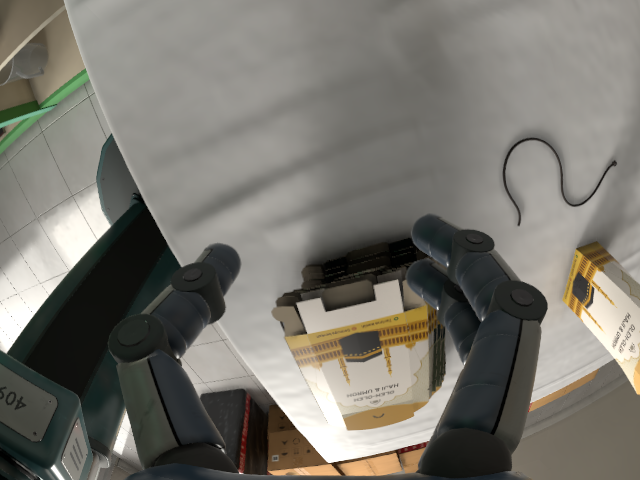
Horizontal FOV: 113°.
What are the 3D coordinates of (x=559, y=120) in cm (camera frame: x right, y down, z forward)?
(26.0, -13.0, 26.9)

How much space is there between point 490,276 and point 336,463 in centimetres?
168.9

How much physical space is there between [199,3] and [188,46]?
4.0 cm

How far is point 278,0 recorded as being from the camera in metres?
0.21

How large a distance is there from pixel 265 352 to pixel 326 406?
108 mm

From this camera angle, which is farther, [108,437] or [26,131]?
[26,131]

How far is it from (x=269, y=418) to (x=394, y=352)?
1.65m

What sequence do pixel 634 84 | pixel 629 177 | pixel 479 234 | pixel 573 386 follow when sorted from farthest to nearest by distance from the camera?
1. pixel 573 386
2. pixel 629 177
3. pixel 634 84
4. pixel 479 234

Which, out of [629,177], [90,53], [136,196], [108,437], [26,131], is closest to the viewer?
[90,53]

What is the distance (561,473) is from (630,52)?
11.111 ft

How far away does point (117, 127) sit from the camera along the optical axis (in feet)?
0.84

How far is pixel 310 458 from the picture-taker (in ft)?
4.29

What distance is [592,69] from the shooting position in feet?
0.78

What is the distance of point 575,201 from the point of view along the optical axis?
0.32 meters

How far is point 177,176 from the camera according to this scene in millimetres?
287

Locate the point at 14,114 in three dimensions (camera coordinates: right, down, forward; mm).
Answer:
(-966, -397, 645)

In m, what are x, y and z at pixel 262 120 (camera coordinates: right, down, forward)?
(-0.050, -0.104, 0.267)

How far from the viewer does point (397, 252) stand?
32.6 cm

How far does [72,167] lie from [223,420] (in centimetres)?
139.7

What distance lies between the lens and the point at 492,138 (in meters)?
0.28

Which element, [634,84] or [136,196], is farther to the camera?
[136,196]

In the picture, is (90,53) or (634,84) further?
(634,84)

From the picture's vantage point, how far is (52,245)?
114.1cm
